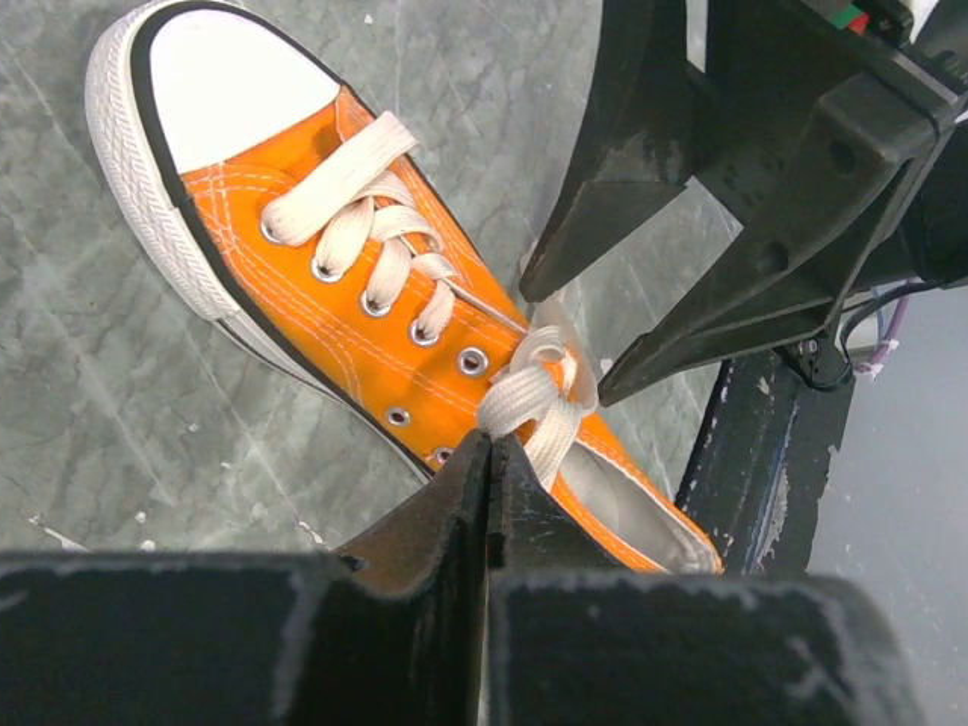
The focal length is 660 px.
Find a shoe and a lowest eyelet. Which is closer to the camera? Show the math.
Shoe: at (301, 235), depth ≈ 17.5 cm
Lowest eyelet: at (471, 356), depth ≈ 20.4 cm
Depths: 17.5 < 20.4
Closer to the camera: shoe
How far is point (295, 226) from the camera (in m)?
0.173
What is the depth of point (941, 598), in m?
0.510
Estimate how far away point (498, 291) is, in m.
0.232
